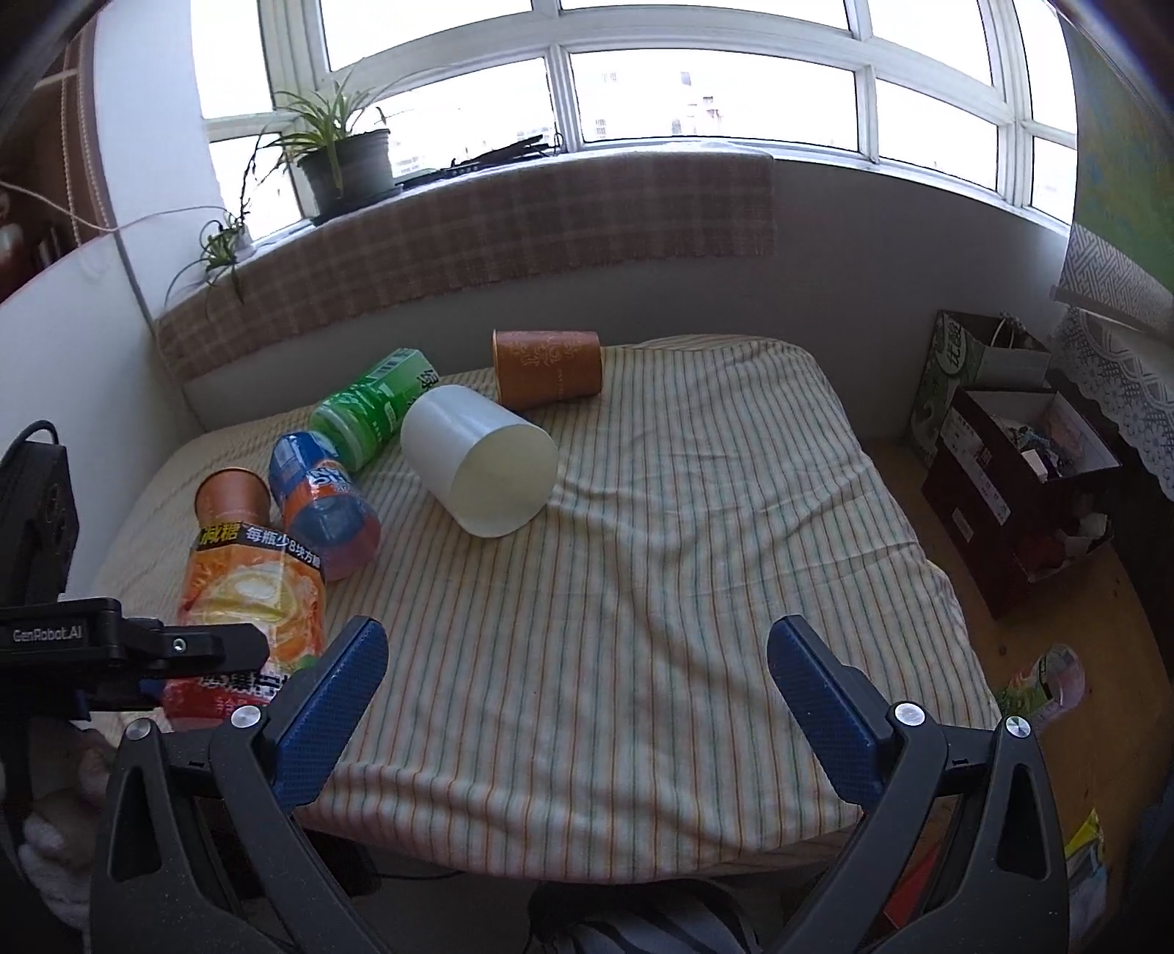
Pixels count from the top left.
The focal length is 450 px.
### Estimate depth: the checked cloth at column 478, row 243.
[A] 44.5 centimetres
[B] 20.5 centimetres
[A]

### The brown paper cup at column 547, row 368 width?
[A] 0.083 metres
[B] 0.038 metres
[A]

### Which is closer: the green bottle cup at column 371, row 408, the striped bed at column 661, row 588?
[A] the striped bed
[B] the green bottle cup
[A]

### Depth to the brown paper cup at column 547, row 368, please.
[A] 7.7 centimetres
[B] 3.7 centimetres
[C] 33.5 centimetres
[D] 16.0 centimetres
[C]

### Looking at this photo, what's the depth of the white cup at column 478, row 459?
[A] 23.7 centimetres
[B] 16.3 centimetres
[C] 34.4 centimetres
[A]

